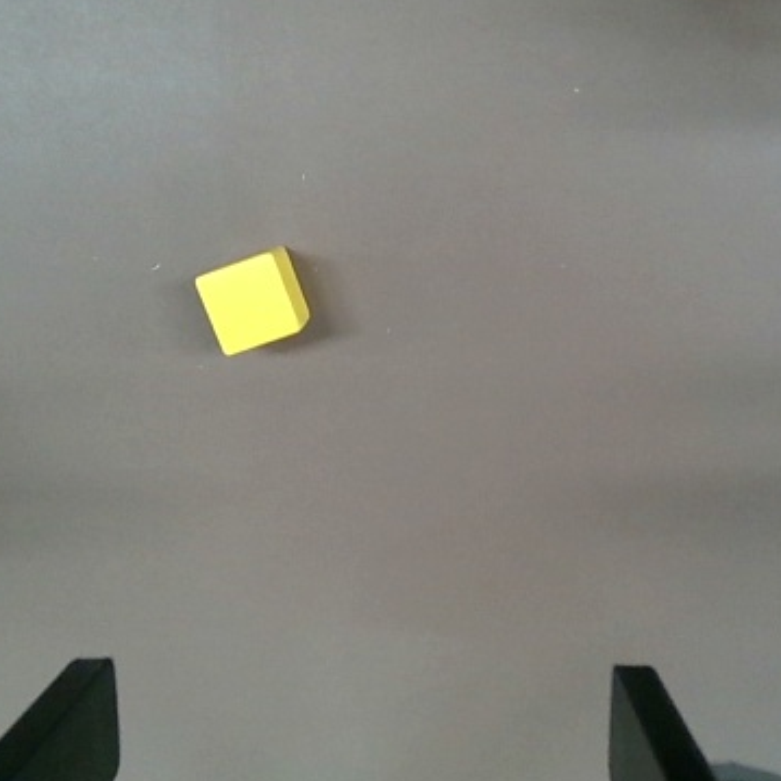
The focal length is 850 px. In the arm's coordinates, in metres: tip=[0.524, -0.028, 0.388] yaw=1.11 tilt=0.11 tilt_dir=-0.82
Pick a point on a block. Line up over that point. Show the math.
Block: pixel (257, 303)
Where the gripper would land: (427, 341)
Offset right in the image: about -0.097 m
Offset up in the image: about 0.032 m
Image right, in the arm's axes = (cos(yaw), sin(yaw)) = (cos(1.11), sin(1.11)) = (0.445, 0.896)
Image up, in the arm's axes = (-sin(yaw), cos(yaw)) = (-0.896, 0.445)
Move = offset right * image right + offset up * image up = -0.097 * (0.445, 0.896) + 0.032 * (-0.896, 0.445) = (-0.072, -0.073) m
Goal = tip + move = (0.524, -0.028) + (-0.072, -0.073) = (0.452, -0.101) m
Length of the move = sqrt((-0.072)^2 + (-0.073)^2) = 0.103 m
Lined up before moving (within 0.02 m)? 0.103 >= 0.02, so no
